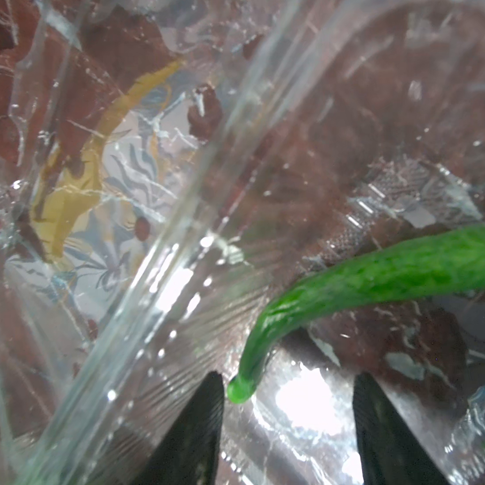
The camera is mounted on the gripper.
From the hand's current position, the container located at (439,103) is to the right.
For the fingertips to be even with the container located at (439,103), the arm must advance 3.5cm.
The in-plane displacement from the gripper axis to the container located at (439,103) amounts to 4.7cm to the right and 7.6cm up.
